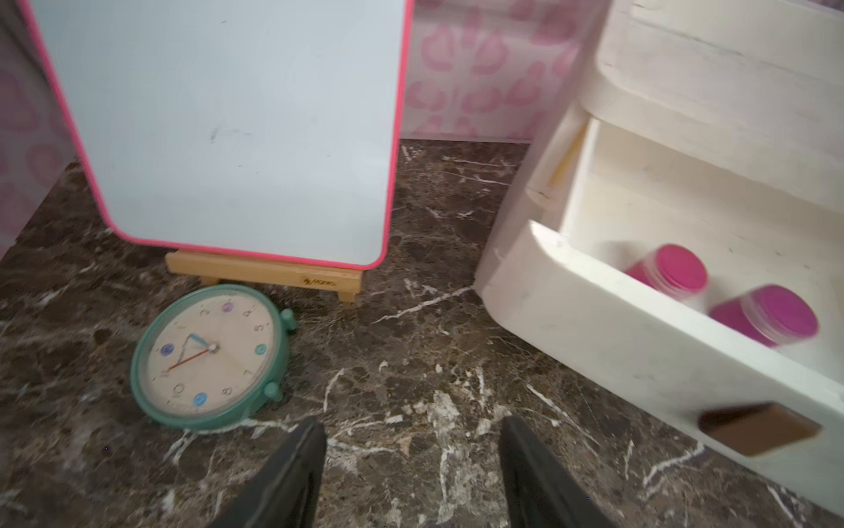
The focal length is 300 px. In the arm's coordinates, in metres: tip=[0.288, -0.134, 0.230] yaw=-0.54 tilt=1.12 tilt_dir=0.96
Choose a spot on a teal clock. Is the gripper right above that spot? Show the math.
Teal clock: at (212, 353)
Going straight down, the gripper lands at: (380, 475)
Error right in the picture ≈ -0.163 m
Error up in the picture ≈ 0.087 m
Picture right, in the arm's axes = (cos(yaw), sin(yaw)) = (cos(-0.54), sin(-0.54)) = (0.858, -0.514)
Picture up, in the arm's axes = (-sin(yaw), cos(yaw)) = (0.514, 0.858)
Move = error right × picture right + error up × picture up = -0.163 × (0.858, -0.514) + 0.087 × (0.514, 0.858) = (-0.095, 0.158) m
Target = tip + move = (0.288, -0.134) + (-0.095, 0.158) = (0.193, 0.024) m
Length of the move = √((-0.095)² + 0.158²) = 0.184 m
Lined up (within 0.02 m)? 0.184 ≥ 0.02, so no
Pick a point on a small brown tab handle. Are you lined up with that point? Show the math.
Small brown tab handle: at (757, 427)
Going straight down, the gripper lands at: (380, 475)
Error right in the picture ≈ 0.157 m
Error up in the picture ≈ 0.007 m
Picture right, in the arm's axes = (cos(yaw), sin(yaw)) = (cos(-0.54), sin(-0.54)) = (0.858, -0.514)
Picture up, in the arm's axes = (-sin(yaw), cos(yaw)) = (0.514, 0.858)
Move = error right × picture right + error up × picture up = 0.157 × (0.858, -0.514) + 0.007 × (0.514, 0.858) = (0.138, -0.075) m
Target = tip + move = (0.288, -0.134) + (0.138, -0.075) = (0.426, -0.209) m
Length of the move = √(0.138² + (-0.075)²) = 0.157 m
Lined up (within 0.02 m)? 0.157 ≥ 0.02, so no
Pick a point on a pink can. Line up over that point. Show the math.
Pink can: at (672, 270)
Going straight down, the gripper lands at: (380, 475)
Error right in the picture ≈ 0.168 m
Error up in the picture ≈ 0.090 m
Picture right, in the arm's axes = (cos(yaw), sin(yaw)) = (cos(-0.54), sin(-0.54)) = (0.858, -0.514)
Picture up, in the arm's axes = (-sin(yaw), cos(yaw)) = (0.514, 0.858)
Move = error right × picture right + error up × picture up = 0.168 × (0.858, -0.514) + 0.090 × (0.514, 0.858) = (0.190, -0.009) m
Target = tip + move = (0.288, -0.134) + (0.190, -0.009) = (0.478, -0.143) m
Length of the move = √(0.190² + (-0.009)²) = 0.190 m
Lined up before the move (within 0.02 m)? 0.190 ≥ 0.02, so no
